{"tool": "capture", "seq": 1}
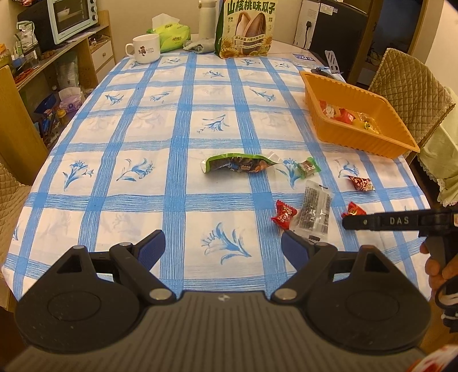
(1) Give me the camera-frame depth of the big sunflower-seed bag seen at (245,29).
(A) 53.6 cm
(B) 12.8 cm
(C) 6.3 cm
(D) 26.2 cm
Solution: A
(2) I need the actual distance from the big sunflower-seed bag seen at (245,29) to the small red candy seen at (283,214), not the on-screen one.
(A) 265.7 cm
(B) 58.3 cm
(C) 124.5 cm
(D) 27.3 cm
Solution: B
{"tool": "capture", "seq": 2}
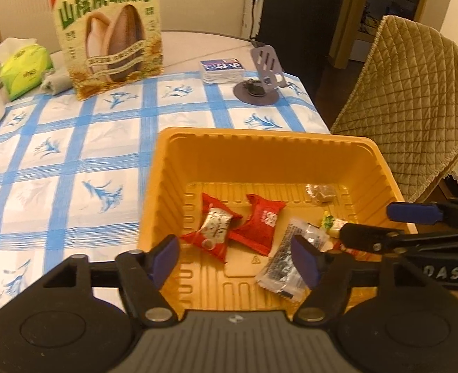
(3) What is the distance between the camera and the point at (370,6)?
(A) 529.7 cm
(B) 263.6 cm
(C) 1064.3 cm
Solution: B
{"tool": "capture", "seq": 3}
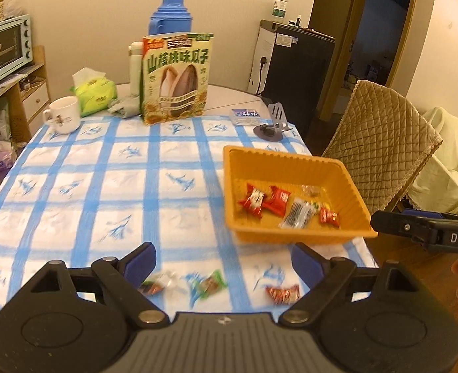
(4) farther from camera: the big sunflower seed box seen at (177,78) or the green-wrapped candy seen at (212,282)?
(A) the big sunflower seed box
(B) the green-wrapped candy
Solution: A
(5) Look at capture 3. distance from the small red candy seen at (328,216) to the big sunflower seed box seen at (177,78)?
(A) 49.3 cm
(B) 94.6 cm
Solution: A
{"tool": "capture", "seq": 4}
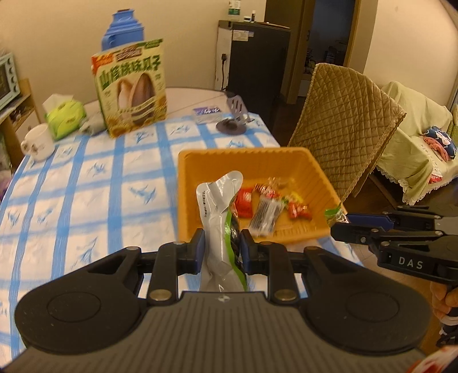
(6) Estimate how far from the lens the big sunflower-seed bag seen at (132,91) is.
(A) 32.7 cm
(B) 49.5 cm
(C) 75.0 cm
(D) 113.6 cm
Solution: B
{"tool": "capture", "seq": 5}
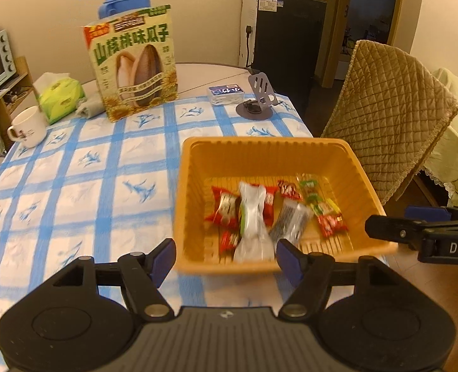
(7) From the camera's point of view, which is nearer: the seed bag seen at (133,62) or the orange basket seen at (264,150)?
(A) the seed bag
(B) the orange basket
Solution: B
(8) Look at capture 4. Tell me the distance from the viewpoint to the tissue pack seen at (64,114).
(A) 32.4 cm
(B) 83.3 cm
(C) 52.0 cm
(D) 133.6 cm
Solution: C
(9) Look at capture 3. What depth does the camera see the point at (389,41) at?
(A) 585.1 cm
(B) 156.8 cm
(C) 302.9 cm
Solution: C
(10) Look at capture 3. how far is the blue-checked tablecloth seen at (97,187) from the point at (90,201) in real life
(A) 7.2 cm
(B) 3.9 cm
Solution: B
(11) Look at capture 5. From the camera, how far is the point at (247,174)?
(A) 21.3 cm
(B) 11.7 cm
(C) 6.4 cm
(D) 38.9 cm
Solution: D
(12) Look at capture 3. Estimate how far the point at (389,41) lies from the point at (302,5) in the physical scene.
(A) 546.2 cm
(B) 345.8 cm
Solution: B
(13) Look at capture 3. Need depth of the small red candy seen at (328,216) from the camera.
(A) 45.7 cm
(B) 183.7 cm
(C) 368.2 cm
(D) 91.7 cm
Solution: A
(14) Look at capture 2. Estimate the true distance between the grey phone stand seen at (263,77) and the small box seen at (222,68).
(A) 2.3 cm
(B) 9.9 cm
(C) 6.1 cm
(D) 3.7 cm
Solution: B
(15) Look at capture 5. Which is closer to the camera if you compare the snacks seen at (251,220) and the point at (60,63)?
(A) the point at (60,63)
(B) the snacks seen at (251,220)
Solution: B
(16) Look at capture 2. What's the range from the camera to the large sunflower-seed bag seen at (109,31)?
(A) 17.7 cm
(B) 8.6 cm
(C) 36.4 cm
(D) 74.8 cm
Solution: C
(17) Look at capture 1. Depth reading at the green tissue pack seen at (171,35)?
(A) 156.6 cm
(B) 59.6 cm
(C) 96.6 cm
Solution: B
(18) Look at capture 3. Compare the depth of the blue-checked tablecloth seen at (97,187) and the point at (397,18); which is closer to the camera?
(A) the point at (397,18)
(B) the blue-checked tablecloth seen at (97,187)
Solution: B
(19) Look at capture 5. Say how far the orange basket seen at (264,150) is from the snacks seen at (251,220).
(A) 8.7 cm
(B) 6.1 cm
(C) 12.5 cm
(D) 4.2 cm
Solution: C
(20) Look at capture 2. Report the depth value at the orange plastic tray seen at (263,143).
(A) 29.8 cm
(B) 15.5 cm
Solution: A
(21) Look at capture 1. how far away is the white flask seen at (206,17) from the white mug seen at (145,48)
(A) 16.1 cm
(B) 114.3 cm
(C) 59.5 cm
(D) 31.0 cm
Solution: D
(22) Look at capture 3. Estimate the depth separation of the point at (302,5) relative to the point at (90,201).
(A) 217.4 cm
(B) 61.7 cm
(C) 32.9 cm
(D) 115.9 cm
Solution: B
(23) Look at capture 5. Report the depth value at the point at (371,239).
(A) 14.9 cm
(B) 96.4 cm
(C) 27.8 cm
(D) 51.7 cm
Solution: C
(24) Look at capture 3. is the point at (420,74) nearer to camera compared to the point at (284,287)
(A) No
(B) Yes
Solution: A
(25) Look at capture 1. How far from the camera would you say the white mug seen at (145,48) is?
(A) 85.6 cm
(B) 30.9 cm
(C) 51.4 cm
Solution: C
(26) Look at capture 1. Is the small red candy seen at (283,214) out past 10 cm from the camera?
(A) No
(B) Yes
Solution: B
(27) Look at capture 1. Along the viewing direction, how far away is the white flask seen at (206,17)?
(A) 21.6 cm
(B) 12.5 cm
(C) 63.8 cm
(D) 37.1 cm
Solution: C
